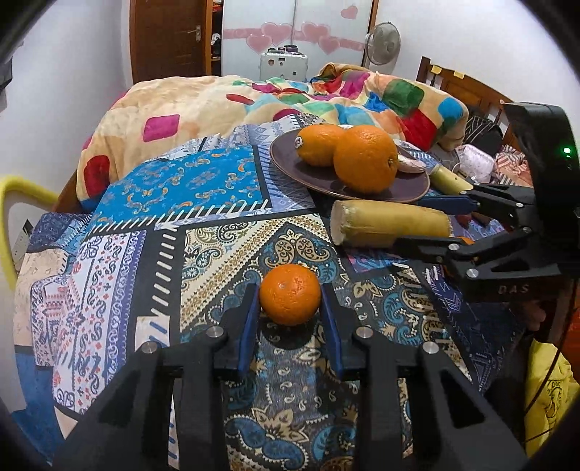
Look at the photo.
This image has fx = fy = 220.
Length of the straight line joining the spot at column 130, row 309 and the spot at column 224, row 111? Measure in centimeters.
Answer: 48.4 cm
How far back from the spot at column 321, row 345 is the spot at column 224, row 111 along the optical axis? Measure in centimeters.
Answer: 33.7 cm
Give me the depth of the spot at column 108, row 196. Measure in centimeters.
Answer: 20.4 cm
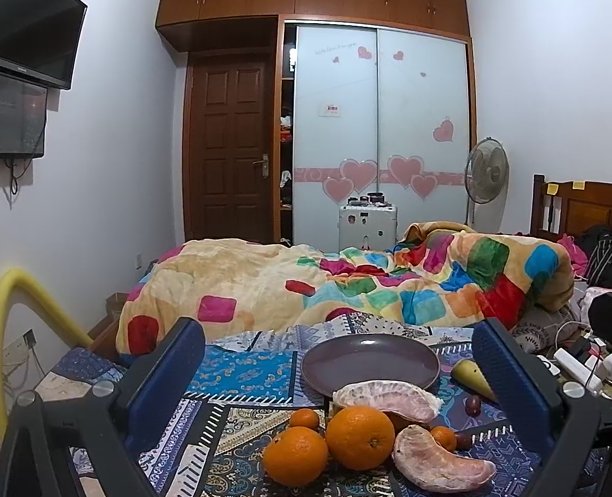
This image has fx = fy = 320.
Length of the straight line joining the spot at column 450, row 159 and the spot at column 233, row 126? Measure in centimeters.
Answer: 186.2 cm
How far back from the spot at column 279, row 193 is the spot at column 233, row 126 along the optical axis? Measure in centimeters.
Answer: 42.4 cm
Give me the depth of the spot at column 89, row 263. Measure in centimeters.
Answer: 146.0 cm
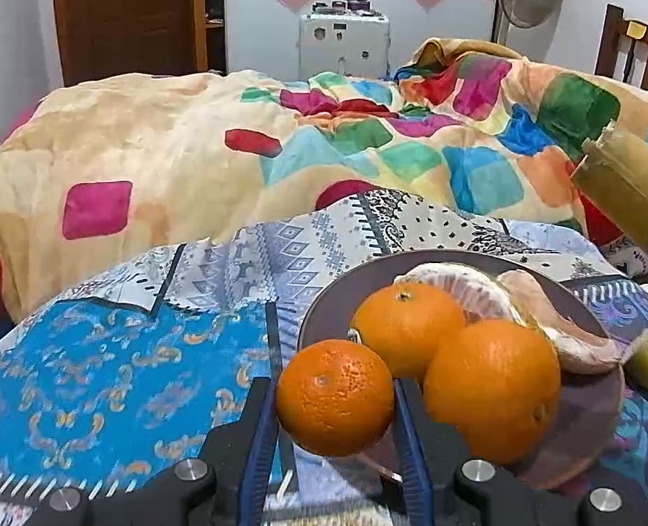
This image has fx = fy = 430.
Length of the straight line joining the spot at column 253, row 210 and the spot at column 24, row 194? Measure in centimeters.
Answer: 34.3 cm
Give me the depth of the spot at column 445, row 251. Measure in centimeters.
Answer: 31.1 cm
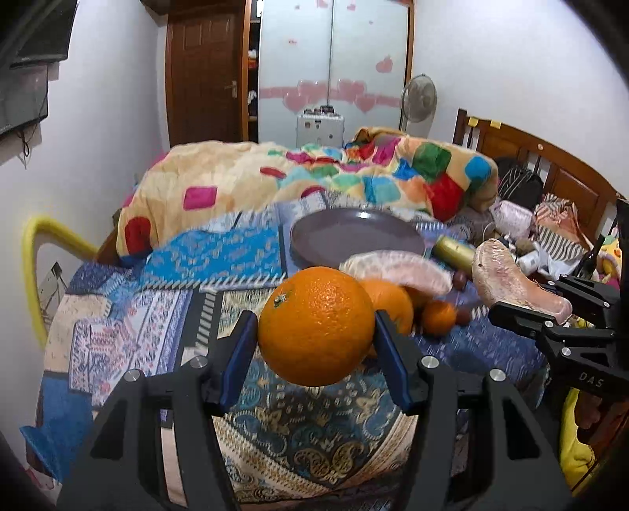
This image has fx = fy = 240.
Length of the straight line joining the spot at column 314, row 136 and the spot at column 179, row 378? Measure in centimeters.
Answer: 184.0 cm
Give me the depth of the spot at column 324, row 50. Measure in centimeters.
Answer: 153.3 cm
